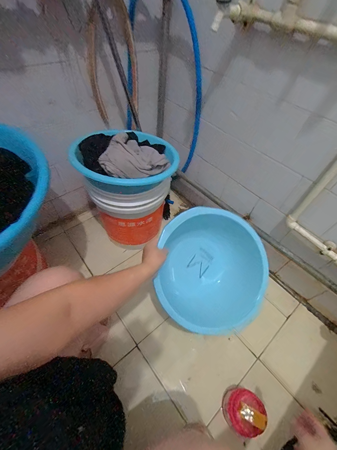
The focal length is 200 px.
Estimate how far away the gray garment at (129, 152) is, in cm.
59.1
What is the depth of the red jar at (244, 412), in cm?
58.0
